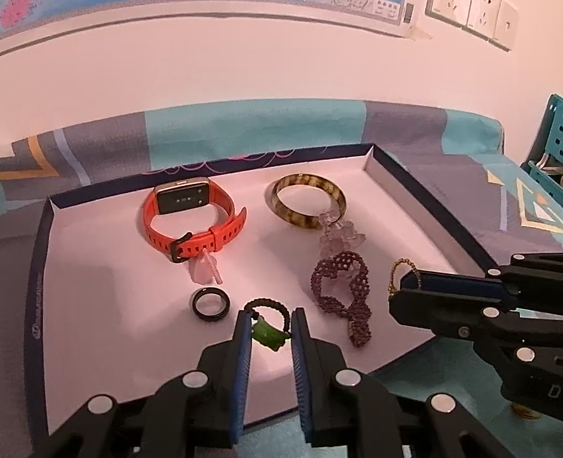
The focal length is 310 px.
1. How far back from the lens is point (155, 235)? No need to be exact.
19 cm
2. What's the z-distance of point (466, 39) from the camera? No need to be exact.
35 cm
3. what depth is point (338, 312) at
No need to be exact.
18 cm
